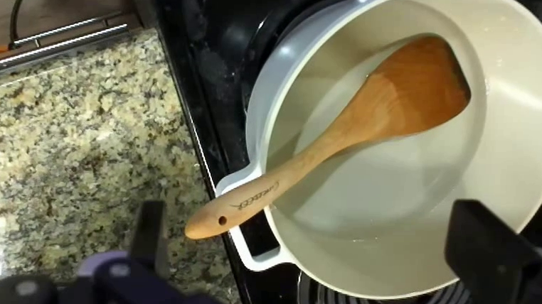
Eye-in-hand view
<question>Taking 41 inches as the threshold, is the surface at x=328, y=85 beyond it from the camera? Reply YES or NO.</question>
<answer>NO</answer>
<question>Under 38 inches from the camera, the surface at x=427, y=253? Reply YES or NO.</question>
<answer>YES</answer>
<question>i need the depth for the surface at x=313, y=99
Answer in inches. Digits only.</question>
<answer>18.2</answer>
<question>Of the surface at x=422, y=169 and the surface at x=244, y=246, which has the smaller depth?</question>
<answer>surface at x=244, y=246</answer>
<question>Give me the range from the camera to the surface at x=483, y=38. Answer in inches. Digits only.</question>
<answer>17.7</answer>
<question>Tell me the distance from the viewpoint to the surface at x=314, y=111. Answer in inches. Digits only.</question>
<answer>18.4</answer>
